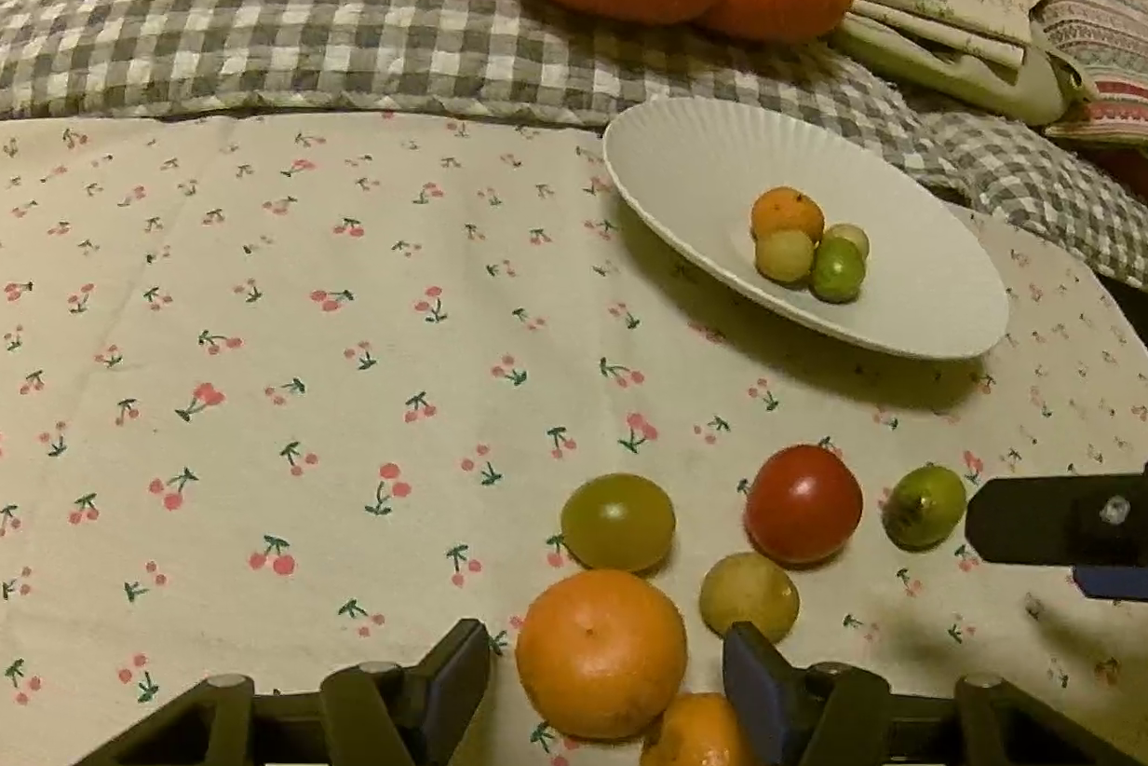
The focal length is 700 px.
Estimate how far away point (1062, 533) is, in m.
0.133
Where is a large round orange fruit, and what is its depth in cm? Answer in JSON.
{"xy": [600, 651], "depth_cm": 14.6}
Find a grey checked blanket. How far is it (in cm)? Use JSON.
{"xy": [279, 4], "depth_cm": 30.1}
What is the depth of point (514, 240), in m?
0.291
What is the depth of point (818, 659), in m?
0.201
